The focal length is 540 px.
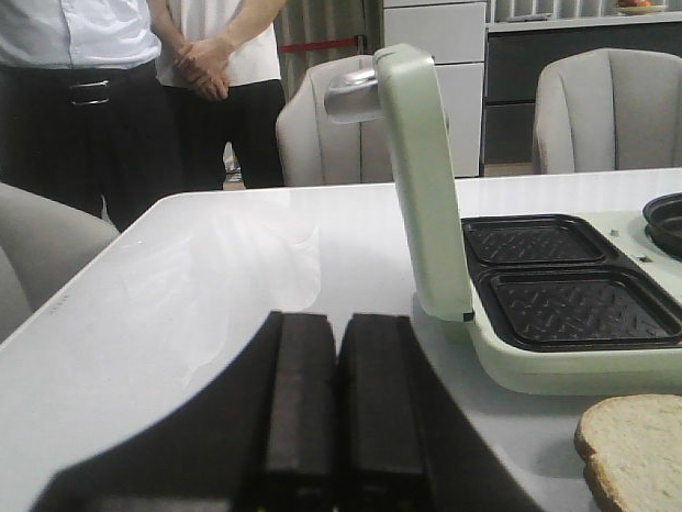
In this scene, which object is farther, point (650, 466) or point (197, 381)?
point (197, 381)

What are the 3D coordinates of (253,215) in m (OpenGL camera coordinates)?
(-0.134, 0.061, -0.817)

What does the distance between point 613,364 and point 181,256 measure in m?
0.513

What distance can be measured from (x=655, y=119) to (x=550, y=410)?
1.176 meters

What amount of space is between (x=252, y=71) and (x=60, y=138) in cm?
55.9

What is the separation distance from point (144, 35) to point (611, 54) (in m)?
1.109

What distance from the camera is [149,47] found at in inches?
45.59

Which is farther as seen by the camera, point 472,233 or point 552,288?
point 472,233

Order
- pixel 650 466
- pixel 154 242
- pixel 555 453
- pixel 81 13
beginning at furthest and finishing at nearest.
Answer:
pixel 81 13 → pixel 154 242 → pixel 555 453 → pixel 650 466

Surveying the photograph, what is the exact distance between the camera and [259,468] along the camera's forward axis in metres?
0.074

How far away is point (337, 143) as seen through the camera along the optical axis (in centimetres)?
160.1

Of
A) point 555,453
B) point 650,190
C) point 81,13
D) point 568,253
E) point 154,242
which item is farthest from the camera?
point 81,13

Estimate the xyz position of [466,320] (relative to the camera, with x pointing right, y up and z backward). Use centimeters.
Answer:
(8.6, -4.4, -37.5)

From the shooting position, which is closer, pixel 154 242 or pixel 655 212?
pixel 655 212

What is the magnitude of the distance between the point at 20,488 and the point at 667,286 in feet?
1.560

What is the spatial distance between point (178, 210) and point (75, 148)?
411mm

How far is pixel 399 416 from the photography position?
3.27 inches

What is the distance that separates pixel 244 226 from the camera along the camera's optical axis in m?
0.774

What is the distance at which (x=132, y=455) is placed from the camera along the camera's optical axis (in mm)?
70

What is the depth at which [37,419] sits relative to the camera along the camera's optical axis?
1.359ft

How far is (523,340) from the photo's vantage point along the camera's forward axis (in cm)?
36.7

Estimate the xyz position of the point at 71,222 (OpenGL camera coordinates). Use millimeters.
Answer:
(-371, 47, -747)

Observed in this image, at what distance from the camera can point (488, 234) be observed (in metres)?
0.547
